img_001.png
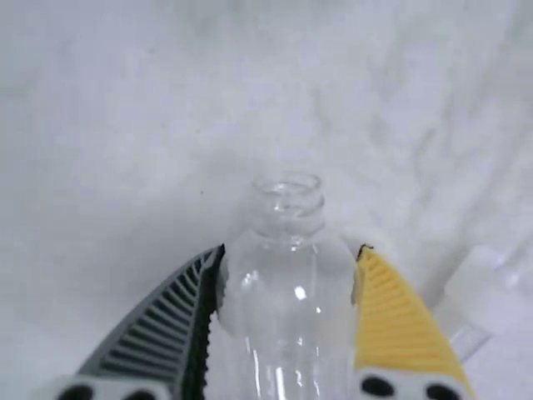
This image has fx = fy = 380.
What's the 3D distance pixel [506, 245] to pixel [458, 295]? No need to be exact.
around 1 in
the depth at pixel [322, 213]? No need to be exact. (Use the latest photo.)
around 5 in
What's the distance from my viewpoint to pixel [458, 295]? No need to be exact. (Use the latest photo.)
around 5 in
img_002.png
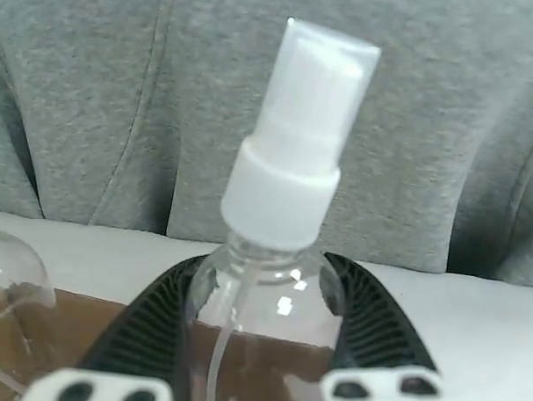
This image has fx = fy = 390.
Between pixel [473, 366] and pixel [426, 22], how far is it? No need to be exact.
around 7 in
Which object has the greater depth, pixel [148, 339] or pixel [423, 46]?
pixel [423, 46]
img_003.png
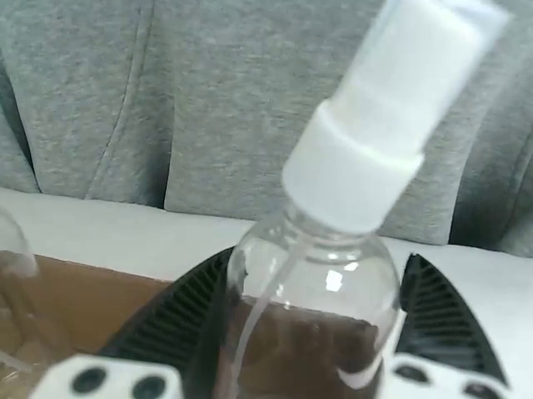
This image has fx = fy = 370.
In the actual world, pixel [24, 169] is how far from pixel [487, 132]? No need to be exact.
around 12 in
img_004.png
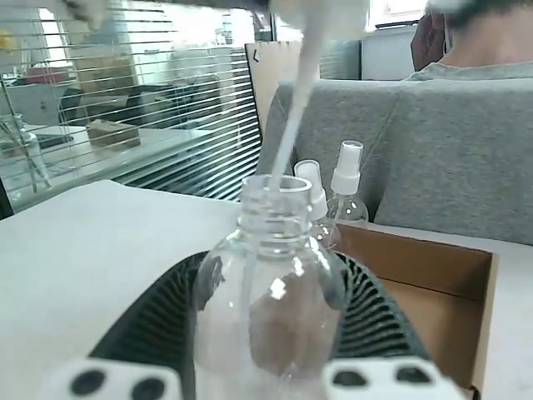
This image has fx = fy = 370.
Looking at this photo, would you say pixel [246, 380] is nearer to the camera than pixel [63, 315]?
yes
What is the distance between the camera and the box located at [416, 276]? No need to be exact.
around 17 in
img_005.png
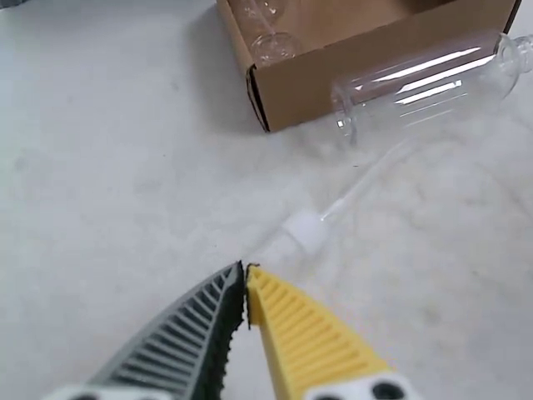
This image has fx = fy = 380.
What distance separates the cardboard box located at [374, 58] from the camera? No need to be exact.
around 8 in
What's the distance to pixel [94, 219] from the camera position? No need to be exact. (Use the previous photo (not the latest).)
around 25 in
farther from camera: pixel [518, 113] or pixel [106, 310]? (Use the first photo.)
pixel [106, 310]
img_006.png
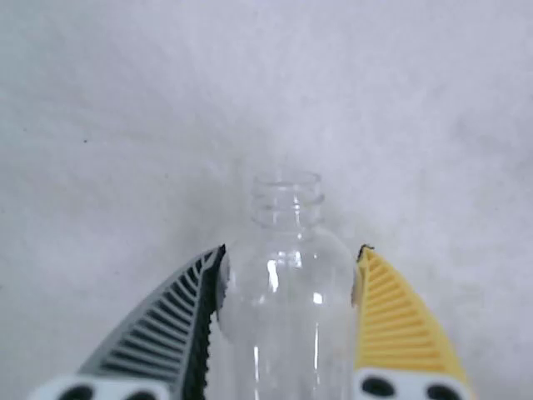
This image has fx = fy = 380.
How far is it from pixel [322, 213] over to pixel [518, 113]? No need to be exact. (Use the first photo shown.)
around 3 in
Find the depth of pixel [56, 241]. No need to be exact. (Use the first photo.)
around 5 in
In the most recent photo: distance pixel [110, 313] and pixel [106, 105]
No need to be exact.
around 3 in
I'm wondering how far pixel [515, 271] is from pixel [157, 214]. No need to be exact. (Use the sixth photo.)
around 5 in
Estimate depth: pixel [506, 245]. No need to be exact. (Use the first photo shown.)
around 5 in
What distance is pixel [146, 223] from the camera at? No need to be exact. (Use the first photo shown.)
around 5 in
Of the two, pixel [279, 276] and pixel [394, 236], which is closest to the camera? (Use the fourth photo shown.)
pixel [279, 276]
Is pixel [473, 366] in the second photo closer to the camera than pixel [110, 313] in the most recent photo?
no
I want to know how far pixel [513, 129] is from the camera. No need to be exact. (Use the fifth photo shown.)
around 8 in
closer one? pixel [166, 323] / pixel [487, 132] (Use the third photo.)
pixel [166, 323]
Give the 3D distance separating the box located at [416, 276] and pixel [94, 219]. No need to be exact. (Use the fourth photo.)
around 20 in
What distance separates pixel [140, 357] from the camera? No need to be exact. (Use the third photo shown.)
around 3 in
